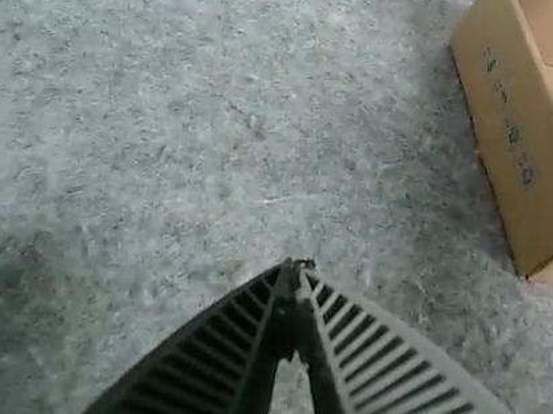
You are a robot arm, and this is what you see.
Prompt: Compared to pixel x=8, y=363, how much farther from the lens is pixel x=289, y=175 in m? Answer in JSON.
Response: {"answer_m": 0.068}

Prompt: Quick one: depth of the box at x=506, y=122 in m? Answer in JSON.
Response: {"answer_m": 0.273}

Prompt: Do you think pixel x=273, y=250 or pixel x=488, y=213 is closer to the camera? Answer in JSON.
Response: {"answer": "pixel x=273, y=250"}

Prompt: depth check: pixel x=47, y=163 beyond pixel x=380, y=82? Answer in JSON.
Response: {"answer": false}

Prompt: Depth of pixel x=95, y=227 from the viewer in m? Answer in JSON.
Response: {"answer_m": 0.210}

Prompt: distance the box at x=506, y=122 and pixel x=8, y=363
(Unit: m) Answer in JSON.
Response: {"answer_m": 0.221}

